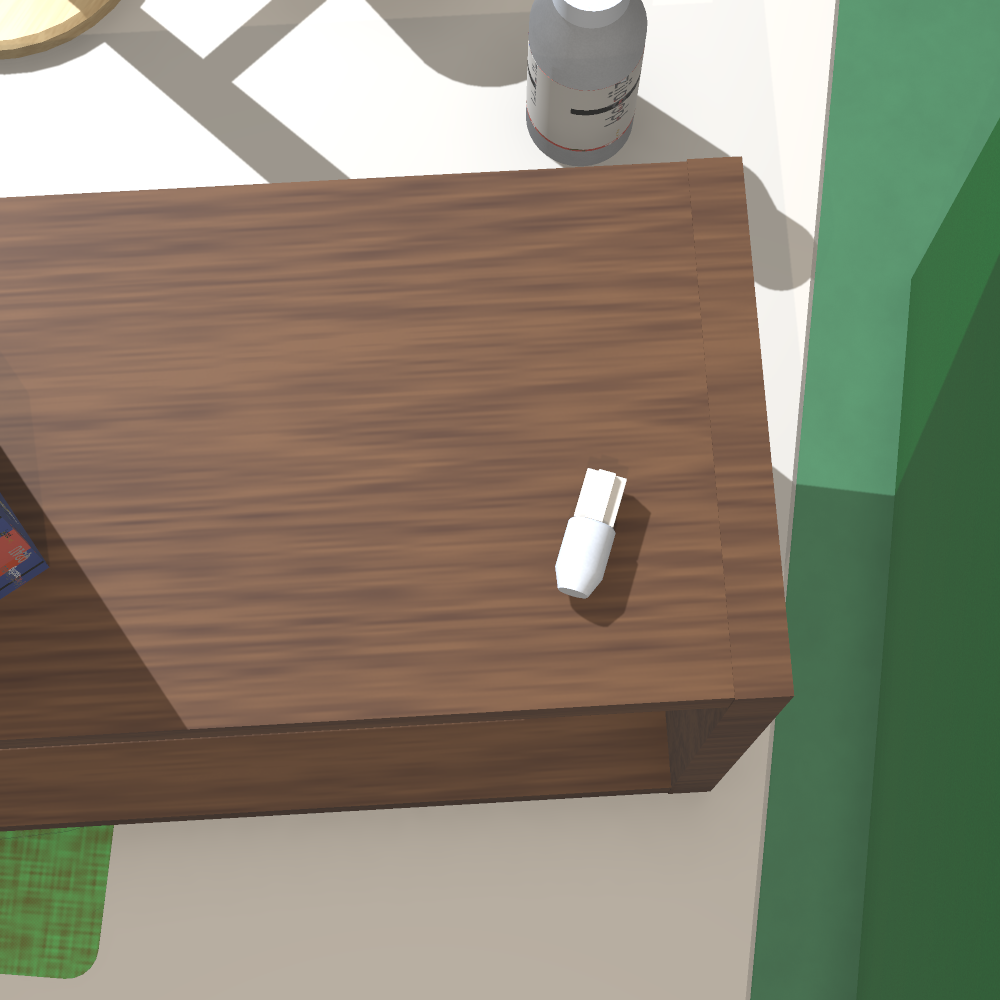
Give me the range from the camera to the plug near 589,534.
56.6 cm
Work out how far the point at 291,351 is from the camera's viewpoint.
59.3 cm
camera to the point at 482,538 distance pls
57.9 cm
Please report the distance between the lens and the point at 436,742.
77.5 cm
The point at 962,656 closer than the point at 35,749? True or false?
False
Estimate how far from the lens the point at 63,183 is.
85.2 cm
